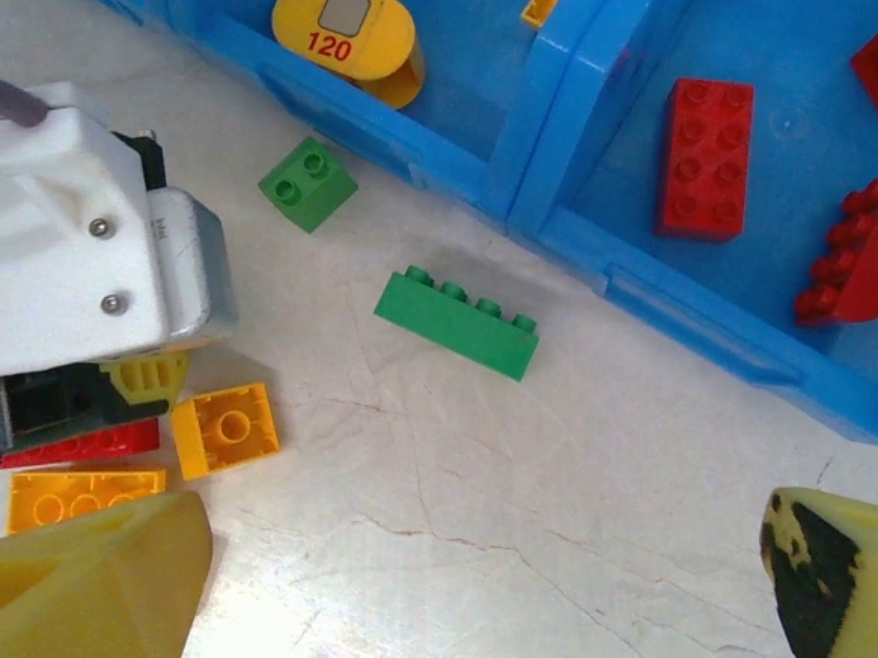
the red lego @ column 711, row 112 lateral offset from the fingertips (centimetres; count right as positive)	9.5
EE-frame vertical error the red lego @ column 711, row 112 (centimetres; count up as positive)	3.4
up-down alignment to the small green brick @ column 309, row 184, tool frame (centimetres; count up as positive)	0.7
wrist-cam TCP alignment to the blue tray @ column 533, row 130 (centimetres; use signs: + is right and up)	[1.5, 4.1]
the small green brick @ column 309, row 184 lateral displacement from the fingertips (centimetres; count right as positive)	-7.1
end effector approach distance the red lego @ column 711, row 112 (centimetres)	18.4
the small green brick @ column 309, row 184 offset from the gripper tips along pointing direction (centimetres)	17.3
